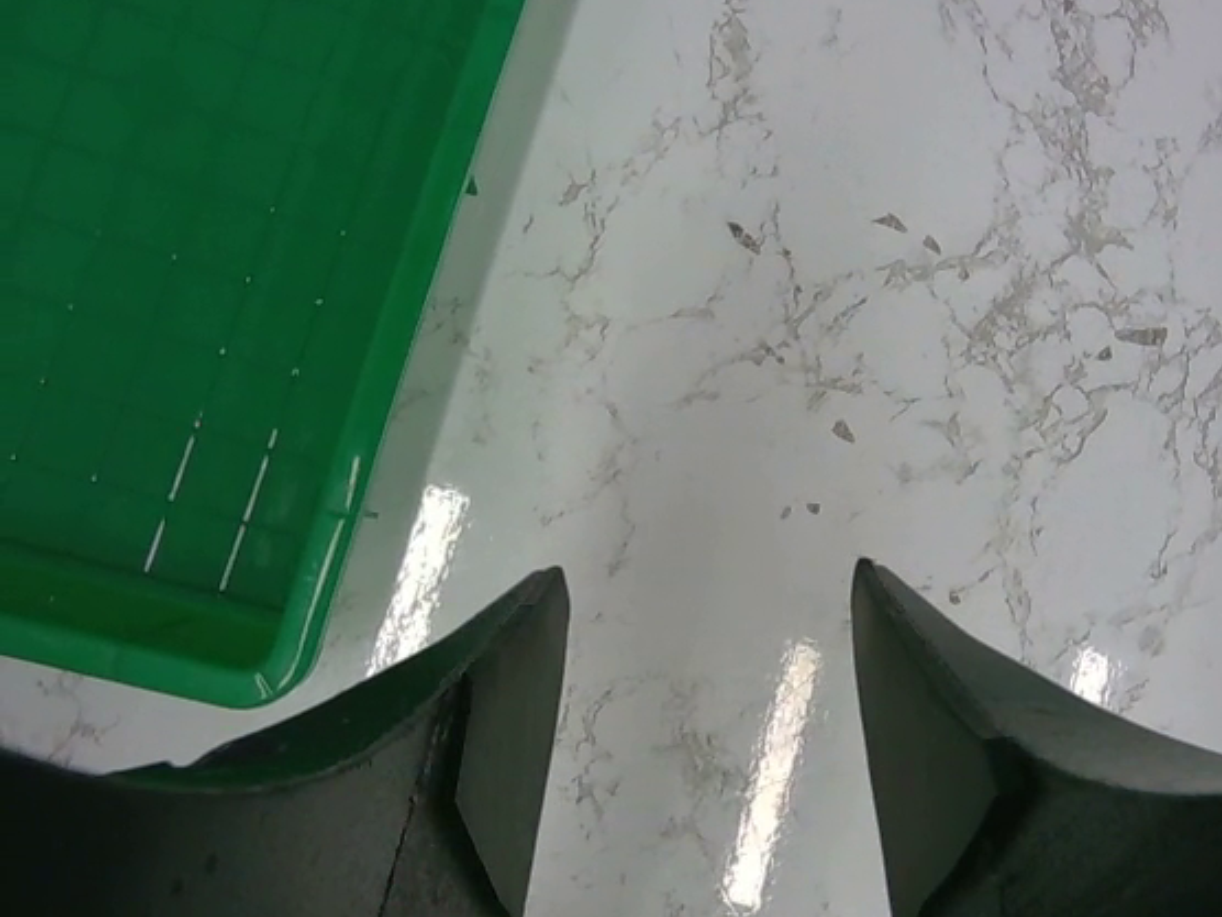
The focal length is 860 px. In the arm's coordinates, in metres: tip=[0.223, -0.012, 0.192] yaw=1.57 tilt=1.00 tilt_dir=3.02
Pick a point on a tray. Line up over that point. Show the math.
Tray: pixel (242, 128)
Spot straight below the gripper: (619, 581)
Error right in the picture: about -0.140 m
Error up in the picture: about 0.165 m
Picture right, in the arm's axes = (cos(yaw), sin(yaw)) = (cos(1.57), sin(1.57)) = (0.001, 1.000)
Picture up, in the arm's axes = (-sin(yaw), cos(yaw)) = (-1.000, 0.001)
Move = error right * picture right + error up * picture up = -0.140 * (0.001, 1.000) + 0.165 * (-1.000, 0.001) = (-0.165, -0.140) m
New position = tip + move = (0.223, -0.012) + (-0.165, -0.140) = (0.058, -0.152) m
Distance to move = sqrt((-0.165)^2 + (-0.140)^2) = 0.216 m
Lined up before the move (within 0.02 m)? 0.216 >= 0.02, so no
